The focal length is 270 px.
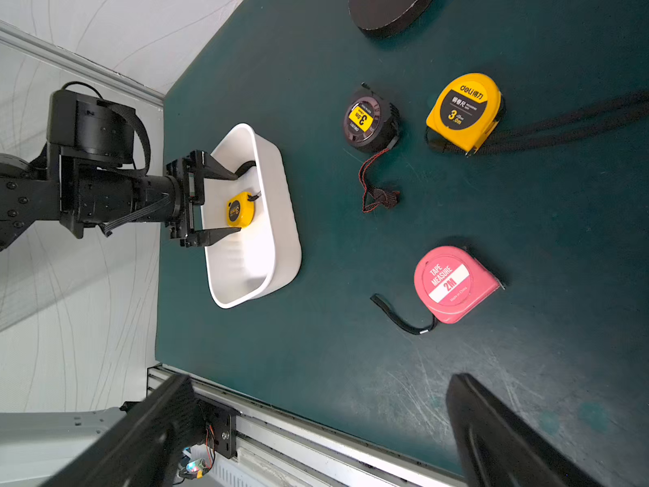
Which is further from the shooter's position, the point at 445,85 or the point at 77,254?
the point at 77,254

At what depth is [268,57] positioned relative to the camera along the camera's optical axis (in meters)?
0.48

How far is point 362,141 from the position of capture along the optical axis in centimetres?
30.3

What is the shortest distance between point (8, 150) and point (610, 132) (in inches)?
37.49

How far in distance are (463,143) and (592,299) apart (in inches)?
5.84

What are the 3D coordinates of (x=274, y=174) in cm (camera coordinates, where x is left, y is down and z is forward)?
(7.2, -9.4, 39.2)

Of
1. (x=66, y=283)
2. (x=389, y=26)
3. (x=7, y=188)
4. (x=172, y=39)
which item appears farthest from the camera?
(x=172, y=39)

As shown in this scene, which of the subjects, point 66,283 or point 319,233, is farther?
point 66,283

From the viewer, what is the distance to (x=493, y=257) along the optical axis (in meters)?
0.25

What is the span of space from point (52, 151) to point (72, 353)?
0.56 metres

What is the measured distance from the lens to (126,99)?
0.71 meters

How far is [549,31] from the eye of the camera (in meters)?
0.24

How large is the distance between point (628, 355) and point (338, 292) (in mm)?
244

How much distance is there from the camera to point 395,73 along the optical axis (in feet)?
1.07

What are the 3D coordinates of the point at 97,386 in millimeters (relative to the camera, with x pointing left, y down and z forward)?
(535, 313, 621)

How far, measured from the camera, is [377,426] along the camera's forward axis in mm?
305

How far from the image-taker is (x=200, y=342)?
544 millimetres

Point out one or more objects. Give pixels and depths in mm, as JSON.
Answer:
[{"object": "yellow tape measure", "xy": [240, 210], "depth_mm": 454}]
